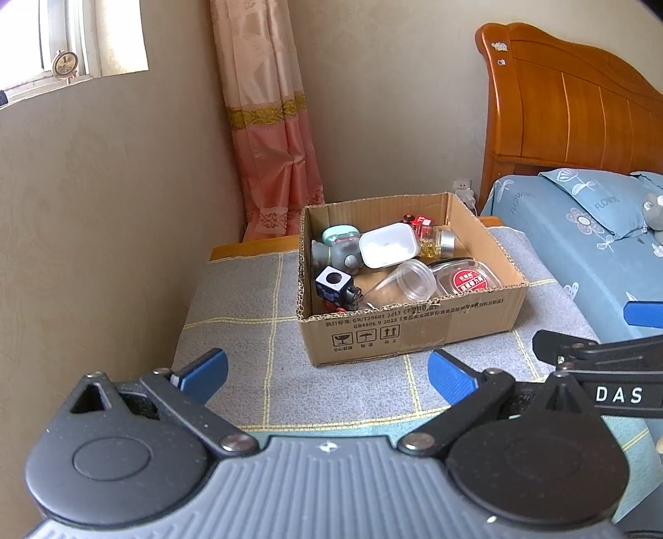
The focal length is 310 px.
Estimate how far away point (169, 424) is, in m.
0.06
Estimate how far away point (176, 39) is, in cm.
44.1
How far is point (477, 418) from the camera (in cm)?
6.8
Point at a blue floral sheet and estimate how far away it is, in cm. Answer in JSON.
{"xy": [560, 238], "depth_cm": 67.5}
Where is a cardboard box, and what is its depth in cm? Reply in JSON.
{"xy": [335, 337], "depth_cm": 30.1}
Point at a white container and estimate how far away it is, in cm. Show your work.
Pixel: (388, 246)
Edge pixels: (361, 254), (417, 237)
Size in the image = √((417 - 361)² + (254 - 237)²) = 59 px
Real size ≈ 6.8 cm
Distance from the camera = focal length × real size / size in the image = 310 × 6.8 / 59 = 35.7 cm
